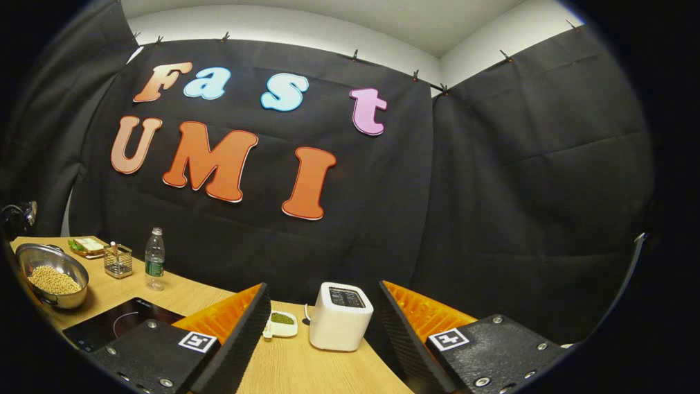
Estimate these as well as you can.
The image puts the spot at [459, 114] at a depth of 88.1 centimetres.
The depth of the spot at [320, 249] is 77.3 centimetres.
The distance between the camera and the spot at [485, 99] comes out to 74.7 centimetres.
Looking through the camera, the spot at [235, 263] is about 68.0 centimetres away.
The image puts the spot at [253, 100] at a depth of 68.5 centimetres.
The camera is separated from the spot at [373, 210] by 82.4 centimetres.
